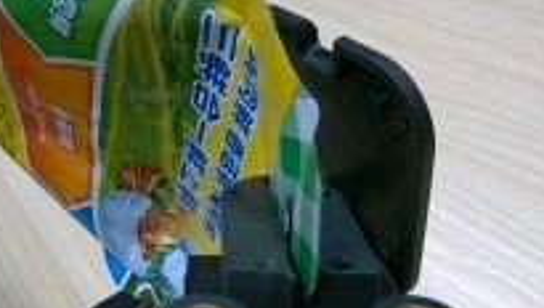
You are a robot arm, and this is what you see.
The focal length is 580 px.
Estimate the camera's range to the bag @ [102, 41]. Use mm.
Around 112 mm
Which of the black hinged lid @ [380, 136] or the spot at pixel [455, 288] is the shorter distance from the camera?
The black hinged lid @ [380, 136]
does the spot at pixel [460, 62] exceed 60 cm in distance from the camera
No
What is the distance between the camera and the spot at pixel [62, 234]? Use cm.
Around 34.2 cm
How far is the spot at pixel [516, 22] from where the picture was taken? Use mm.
Around 466 mm
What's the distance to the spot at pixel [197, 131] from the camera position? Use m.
Around 0.116 m
